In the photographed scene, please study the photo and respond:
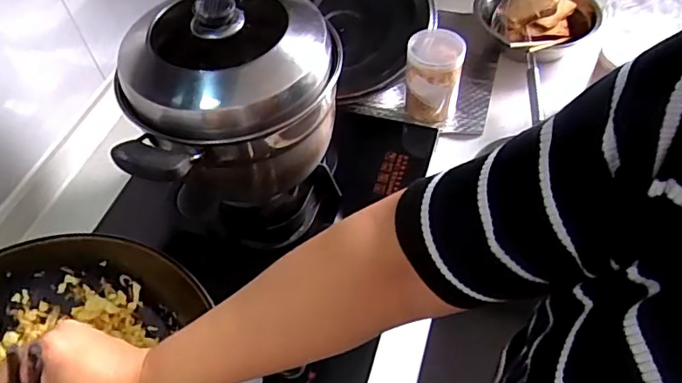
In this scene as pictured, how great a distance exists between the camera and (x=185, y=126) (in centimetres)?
59.6

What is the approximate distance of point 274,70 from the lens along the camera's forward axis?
0.600 meters

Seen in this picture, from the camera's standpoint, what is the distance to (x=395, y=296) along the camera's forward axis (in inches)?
15.18

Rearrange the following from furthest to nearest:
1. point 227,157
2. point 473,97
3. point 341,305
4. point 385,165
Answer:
point 473,97
point 385,165
point 227,157
point 341,305

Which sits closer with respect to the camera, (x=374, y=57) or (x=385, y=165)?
(x=385, y=165)

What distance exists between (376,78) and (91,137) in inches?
20.83

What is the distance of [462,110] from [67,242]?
689 mm

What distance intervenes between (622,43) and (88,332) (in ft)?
3.726

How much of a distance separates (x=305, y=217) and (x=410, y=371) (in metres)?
0.263

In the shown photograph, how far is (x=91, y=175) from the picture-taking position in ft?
3.112

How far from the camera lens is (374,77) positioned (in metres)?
1.027

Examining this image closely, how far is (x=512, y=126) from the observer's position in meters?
0.926

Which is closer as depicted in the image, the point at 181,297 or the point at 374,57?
the point at 181,297

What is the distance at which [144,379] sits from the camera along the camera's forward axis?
385 mm

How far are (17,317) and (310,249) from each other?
414mm

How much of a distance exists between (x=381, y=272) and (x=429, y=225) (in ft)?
0.168

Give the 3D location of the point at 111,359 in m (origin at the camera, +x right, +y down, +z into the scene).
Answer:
(-0.169, 0.124, 0.393)

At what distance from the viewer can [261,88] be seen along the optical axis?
587mm

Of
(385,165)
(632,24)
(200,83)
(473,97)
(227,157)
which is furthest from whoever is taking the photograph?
(632,24)

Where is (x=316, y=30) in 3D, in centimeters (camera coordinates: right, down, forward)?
(-3.2, -20.4, 68.0)

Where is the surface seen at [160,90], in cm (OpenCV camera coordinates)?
(-19.5, -10.9, 57.8)

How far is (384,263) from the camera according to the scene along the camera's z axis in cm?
37.5

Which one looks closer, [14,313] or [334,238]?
[334,238]
